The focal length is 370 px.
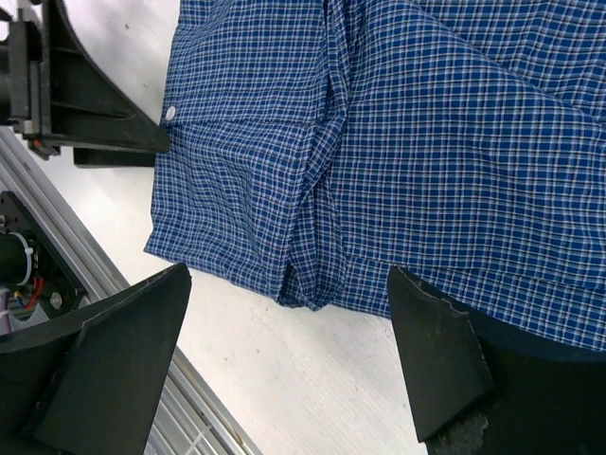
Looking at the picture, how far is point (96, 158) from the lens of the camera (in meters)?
0.339

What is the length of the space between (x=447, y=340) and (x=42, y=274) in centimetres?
51.4

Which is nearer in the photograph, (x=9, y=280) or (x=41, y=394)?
(x=41, y=394)

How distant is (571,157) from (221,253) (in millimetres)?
246

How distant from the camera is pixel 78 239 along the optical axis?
43.6 centimetres

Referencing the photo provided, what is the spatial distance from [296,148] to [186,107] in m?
0.118

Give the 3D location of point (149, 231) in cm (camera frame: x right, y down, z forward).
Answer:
(-15.7, -0.1, 37.5)

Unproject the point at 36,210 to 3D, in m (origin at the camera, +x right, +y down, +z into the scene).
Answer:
(-0.344, -0.029, 0.473)

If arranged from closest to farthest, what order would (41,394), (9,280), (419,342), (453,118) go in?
(41,394)
(419,342)
(453,118)
(9,280)

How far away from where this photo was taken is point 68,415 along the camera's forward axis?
0.074 m

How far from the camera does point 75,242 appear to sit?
0.440 m

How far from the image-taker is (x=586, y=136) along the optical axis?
195 millimetres

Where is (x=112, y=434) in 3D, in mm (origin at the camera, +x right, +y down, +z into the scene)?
(-48, 50, 91)

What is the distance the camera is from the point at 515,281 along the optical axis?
21.9 centimetres

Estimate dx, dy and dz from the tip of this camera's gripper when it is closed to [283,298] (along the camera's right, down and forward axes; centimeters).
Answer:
(-0.8, 3.2, 12.8)

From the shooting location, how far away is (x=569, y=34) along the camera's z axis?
0.207 metres

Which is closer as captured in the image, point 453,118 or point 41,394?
point 41,394

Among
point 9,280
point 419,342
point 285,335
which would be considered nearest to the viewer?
point 419,342

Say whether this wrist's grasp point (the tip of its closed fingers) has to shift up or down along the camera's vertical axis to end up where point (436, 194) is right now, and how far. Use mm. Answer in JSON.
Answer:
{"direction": "up", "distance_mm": 40}

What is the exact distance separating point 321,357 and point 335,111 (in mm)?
185

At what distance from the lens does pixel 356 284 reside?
259mm

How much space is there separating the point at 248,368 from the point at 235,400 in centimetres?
3.6

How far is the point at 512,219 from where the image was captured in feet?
0.704

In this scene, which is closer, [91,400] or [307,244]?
[91,400]

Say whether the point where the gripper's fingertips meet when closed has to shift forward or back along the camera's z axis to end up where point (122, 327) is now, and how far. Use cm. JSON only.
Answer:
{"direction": "back", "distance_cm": 5.4}

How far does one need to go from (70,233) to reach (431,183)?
0.420 meters

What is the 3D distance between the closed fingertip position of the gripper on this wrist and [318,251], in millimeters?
117
